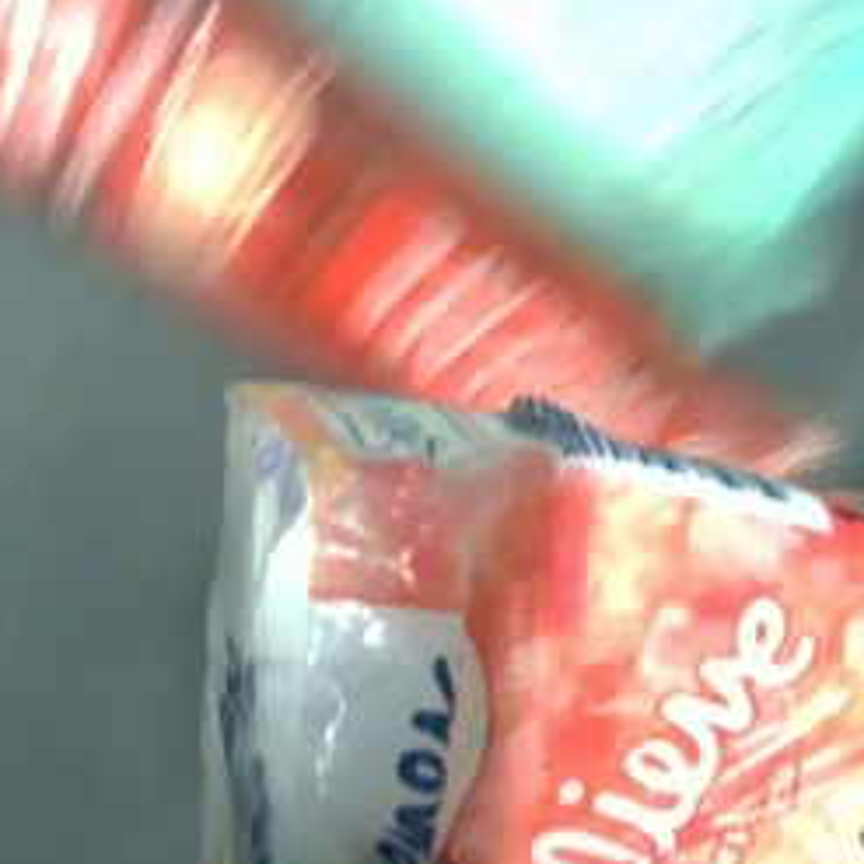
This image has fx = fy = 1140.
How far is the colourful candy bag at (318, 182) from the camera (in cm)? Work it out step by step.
True size ~ 3.5 cm
Edge pixels: (241, 324), (368, 94)
Size in the image = sqrt((368 - 241)**2 + (324 - 94)**2) = 263 px
Depth = focal length * true size / size in the image = 1140 * 3.5 / 263 = 15.2 cm
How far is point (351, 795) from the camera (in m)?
0.080
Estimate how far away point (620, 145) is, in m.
0.158
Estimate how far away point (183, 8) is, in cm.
14.3
